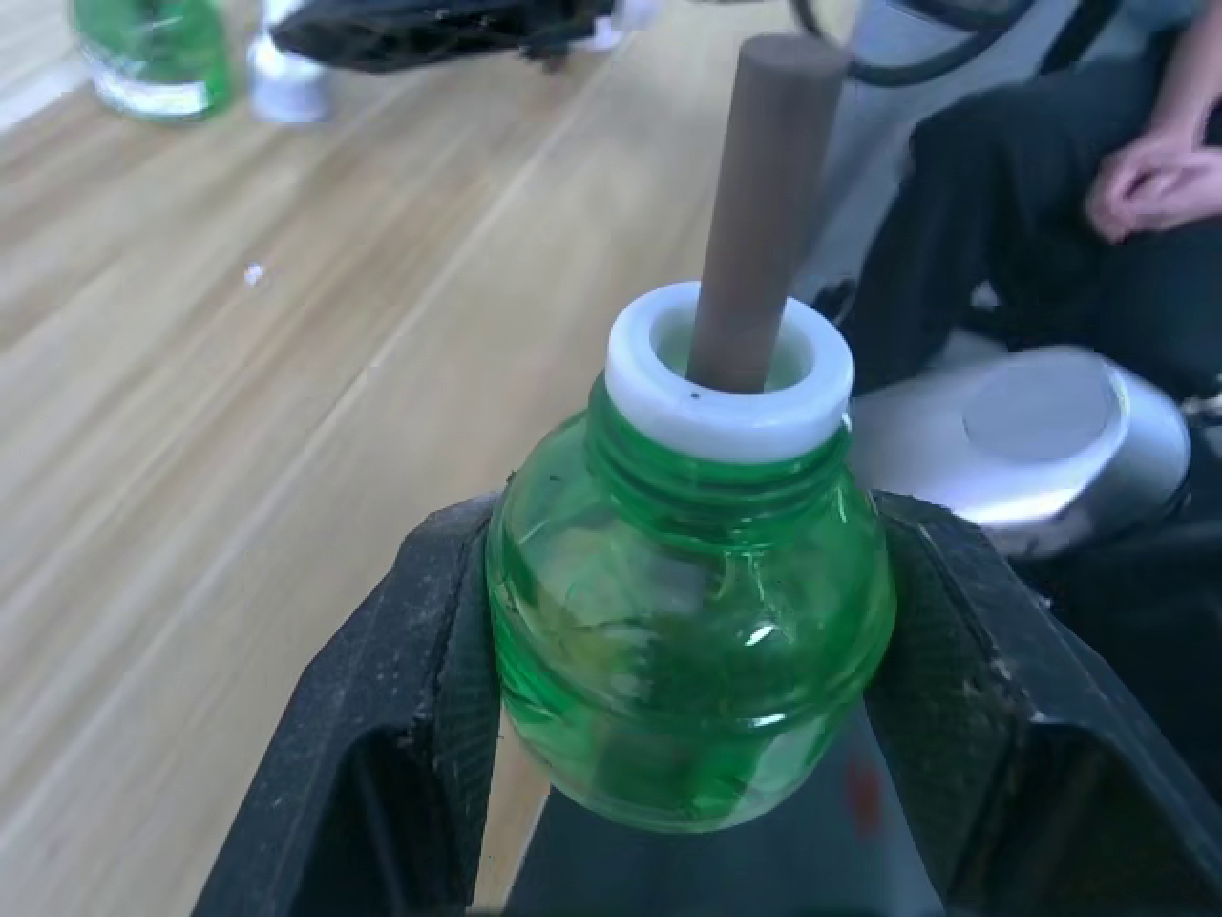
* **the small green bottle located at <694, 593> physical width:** 4.0 cm
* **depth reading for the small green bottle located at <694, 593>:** 6.7 cm
